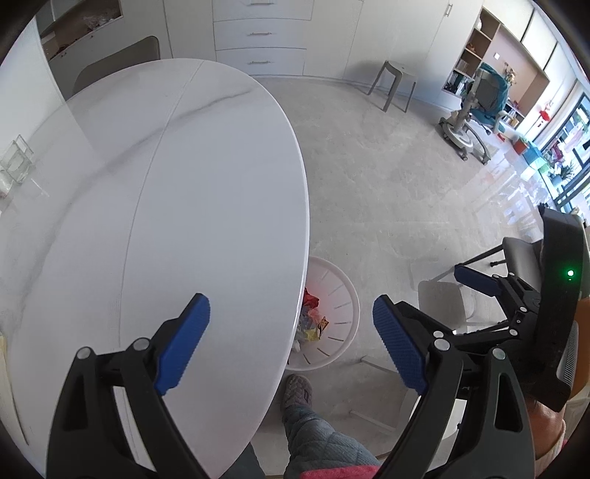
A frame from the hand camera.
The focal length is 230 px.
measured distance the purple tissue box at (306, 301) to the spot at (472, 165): purple tissue box not found
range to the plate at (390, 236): not in this picture
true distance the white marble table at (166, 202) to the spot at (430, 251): 1312 millimeters
